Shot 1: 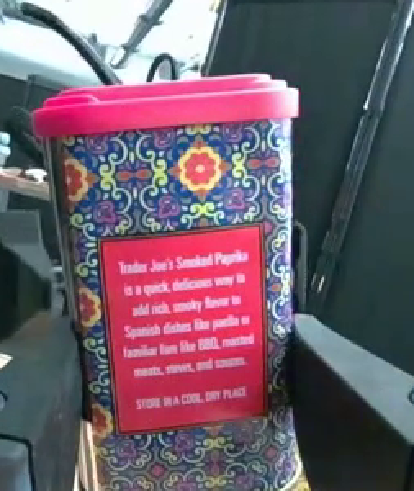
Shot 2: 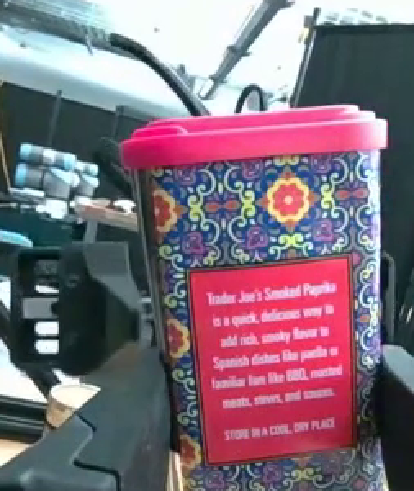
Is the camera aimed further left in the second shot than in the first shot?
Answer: Yes.
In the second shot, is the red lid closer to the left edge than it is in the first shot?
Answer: No.
